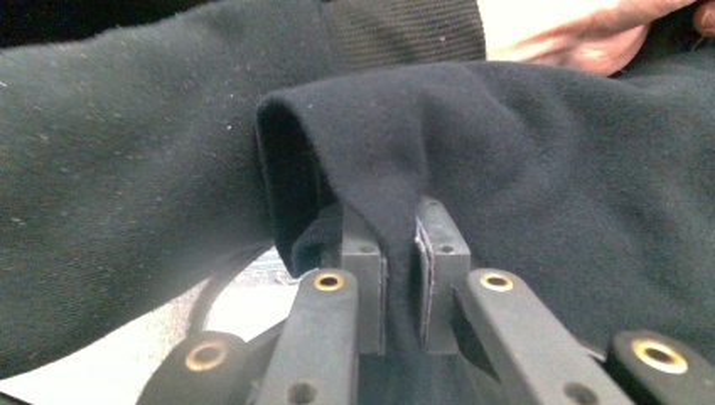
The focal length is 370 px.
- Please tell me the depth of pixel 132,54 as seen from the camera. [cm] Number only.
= 12.6
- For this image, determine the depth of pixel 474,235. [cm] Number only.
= 12.4
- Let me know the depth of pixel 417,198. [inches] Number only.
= 4.4
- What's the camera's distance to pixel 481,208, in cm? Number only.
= 12.7
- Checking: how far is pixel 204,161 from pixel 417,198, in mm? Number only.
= 76
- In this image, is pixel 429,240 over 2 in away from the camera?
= yes
